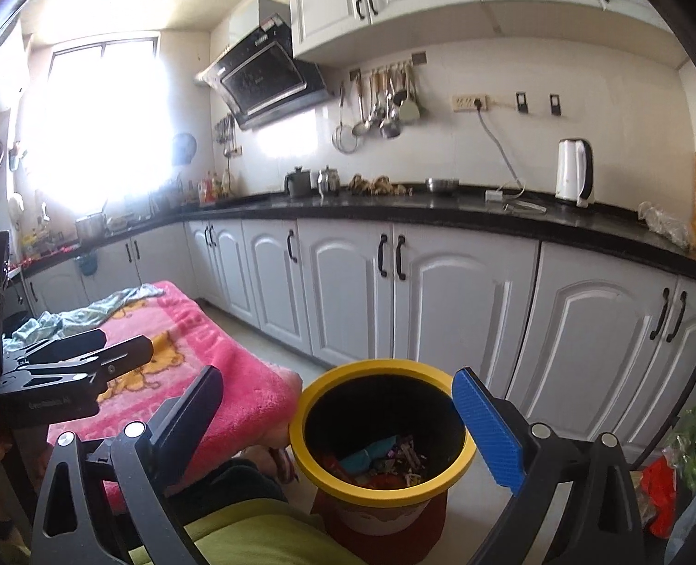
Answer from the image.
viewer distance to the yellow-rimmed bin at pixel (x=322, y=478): 26.7 centimeters
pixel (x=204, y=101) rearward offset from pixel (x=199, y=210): 47.9 centimeters
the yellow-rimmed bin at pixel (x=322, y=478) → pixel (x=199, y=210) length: 171.8 centimeters
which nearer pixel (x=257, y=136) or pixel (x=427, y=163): pixel (x=427, y=163)
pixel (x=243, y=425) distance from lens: 29.8 centimeters
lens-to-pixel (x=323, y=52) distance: 100.3 centimeters
